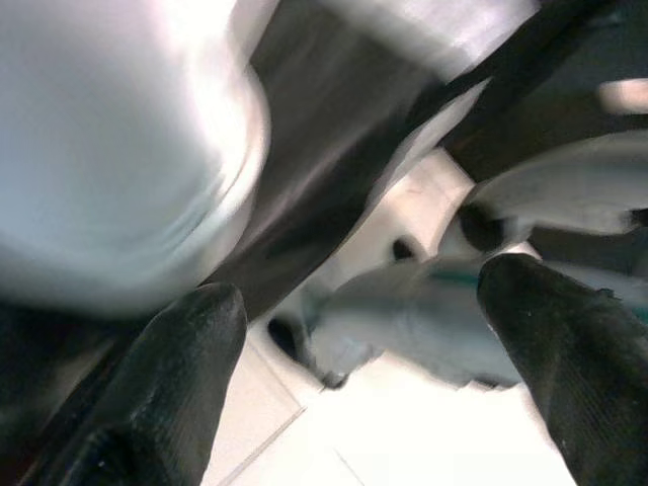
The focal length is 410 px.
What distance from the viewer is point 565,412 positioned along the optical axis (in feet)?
0.23

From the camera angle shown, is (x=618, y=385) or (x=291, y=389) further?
(x=291, y=389)

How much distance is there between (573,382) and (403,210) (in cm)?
77.8

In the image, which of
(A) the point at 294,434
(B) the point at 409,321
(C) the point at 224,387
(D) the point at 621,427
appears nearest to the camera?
(D) the point at 621,427

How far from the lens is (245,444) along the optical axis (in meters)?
0.66

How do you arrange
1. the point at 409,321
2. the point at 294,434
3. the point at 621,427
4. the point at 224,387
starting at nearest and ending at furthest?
the point at 621,427
the point at 224,387
the point at 409,321
the point at 294,434

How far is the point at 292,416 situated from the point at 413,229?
0.42m

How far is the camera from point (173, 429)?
0.06 meters

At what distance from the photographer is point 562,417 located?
0.07m

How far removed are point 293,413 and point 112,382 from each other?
68.0 centimetres

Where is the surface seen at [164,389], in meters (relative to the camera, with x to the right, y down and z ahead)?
(-0.026, 0.023, 0.065)

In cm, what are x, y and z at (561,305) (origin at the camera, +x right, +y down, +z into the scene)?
(4.3, 1.2, 7.6)

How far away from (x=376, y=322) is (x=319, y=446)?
1.378ft

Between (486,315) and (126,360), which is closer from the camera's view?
(126,360)

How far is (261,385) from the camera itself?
2.266 ft

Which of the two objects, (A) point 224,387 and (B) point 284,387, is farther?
(B) point 284,387

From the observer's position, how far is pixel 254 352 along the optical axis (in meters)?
0.70

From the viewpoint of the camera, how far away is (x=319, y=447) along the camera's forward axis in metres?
0.69

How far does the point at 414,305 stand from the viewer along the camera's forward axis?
12.88 inches

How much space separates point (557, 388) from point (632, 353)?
0.02 meters

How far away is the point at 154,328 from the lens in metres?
0.07

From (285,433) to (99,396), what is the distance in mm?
694

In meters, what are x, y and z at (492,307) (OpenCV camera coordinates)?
(0.040, 0.016, 0.100)
